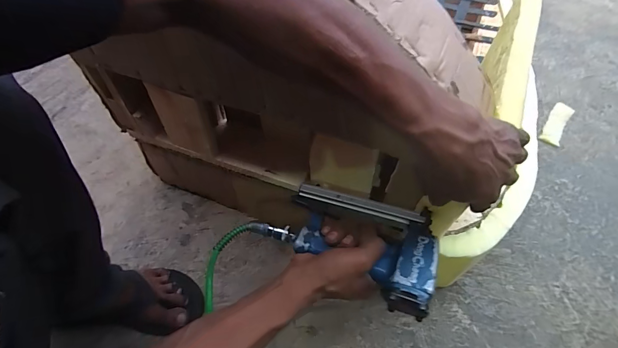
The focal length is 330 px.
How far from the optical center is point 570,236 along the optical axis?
0.680 metres

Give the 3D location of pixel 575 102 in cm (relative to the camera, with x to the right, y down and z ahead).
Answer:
(73.4, -19.6, 91.0)

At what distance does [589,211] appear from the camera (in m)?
0.715

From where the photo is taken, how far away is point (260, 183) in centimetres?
59.9

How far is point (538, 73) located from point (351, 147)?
0.901m

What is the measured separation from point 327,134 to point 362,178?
0.098 metres

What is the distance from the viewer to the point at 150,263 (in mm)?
660

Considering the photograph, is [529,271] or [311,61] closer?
[311,61]

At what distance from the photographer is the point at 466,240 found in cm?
51.6

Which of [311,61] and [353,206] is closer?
[311,61]

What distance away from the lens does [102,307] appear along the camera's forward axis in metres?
0.540

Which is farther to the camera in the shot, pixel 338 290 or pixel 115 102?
pixel 115 102

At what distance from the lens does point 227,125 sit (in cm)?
66.0

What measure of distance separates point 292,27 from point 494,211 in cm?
47.9

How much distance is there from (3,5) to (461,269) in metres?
0.675

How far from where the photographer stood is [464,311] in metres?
0.596

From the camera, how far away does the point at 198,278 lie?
2.102 feet

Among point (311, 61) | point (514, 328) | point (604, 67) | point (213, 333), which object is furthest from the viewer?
point (604, 67)

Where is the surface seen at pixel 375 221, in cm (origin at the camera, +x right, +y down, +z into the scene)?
(8.9, 6.3, 44.3)

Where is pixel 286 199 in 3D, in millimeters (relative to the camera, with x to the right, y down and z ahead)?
(-41, 46, 593)

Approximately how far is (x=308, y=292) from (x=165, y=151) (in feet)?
1.462

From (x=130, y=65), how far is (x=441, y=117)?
43.7 cm

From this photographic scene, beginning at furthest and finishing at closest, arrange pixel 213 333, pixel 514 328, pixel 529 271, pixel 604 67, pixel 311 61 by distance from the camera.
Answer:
pixel 604 67, pixel 529 271, pixel 514 328, pixel 213 333, pixel 311 61
